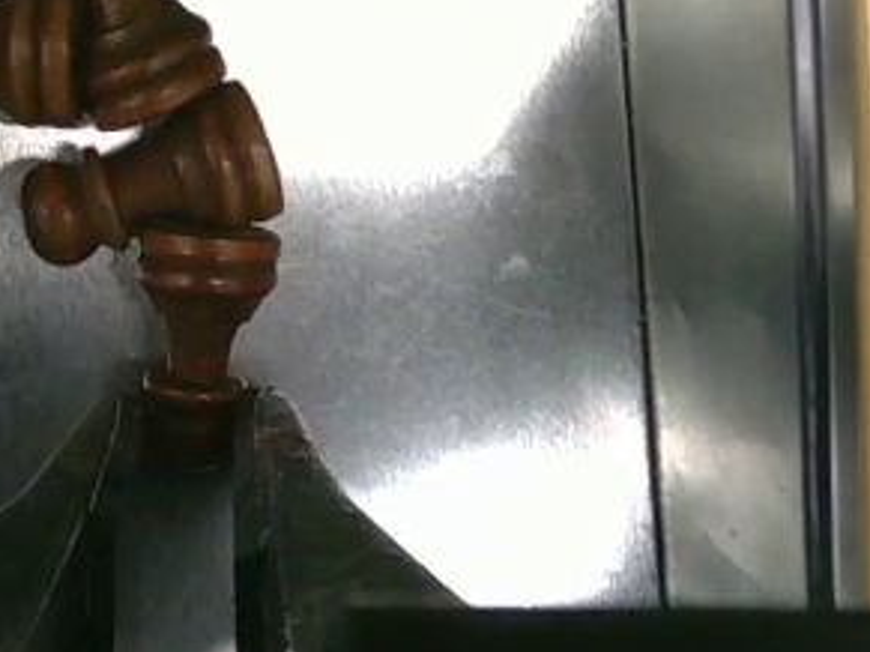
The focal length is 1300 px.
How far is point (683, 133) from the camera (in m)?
0.150
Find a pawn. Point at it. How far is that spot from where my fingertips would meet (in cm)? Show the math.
Where the fingertips would meet: pixel (187, 424), depth ≈ 14.9 cm
Pawn: pixel (195, 174), depth ≈ 13.5 cm
Ahead = object depth - fingertip depth = 13.5 - 14.9 = -1.4 cm
Right of the fingertips ≈ 0.2 cm
Down from the fingertips ≈ -2.8 cm
Distance = √(ahead² + right² + down²) = √((-1.4)² + 0.2² + (-2.8)²) = 3.1 cm
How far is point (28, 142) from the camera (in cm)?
15.0
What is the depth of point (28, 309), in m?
0.152
